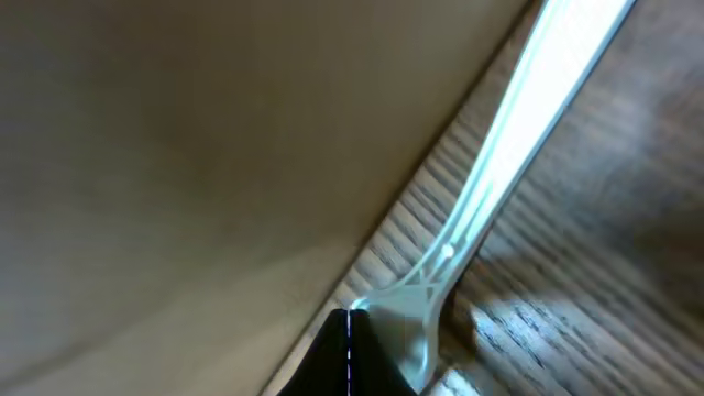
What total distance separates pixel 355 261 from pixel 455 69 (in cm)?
6.7

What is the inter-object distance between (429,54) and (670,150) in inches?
1.90

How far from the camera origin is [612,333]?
0.07 m

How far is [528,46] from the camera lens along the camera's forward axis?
7.8 cm

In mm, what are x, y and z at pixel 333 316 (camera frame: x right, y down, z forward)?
(-5, 28, 86)

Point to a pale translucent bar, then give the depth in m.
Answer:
[496,165], 0.086 m

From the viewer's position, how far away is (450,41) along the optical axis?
0.08 metres

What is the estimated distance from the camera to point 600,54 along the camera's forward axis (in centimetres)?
7.0

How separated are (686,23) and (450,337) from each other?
8.4 centimetres

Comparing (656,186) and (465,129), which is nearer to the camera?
(656,186)

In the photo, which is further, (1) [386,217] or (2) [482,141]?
(1) [386,217]

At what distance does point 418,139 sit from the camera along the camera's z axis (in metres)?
0.09

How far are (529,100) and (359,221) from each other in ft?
0.18

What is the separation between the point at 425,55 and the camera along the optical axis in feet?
0.25

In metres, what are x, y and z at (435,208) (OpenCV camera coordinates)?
(0.023, 0.003, 0.099)

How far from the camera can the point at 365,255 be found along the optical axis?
11.8 centimetres

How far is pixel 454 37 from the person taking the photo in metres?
0.08

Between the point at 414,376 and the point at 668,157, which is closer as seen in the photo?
the point at 668,157
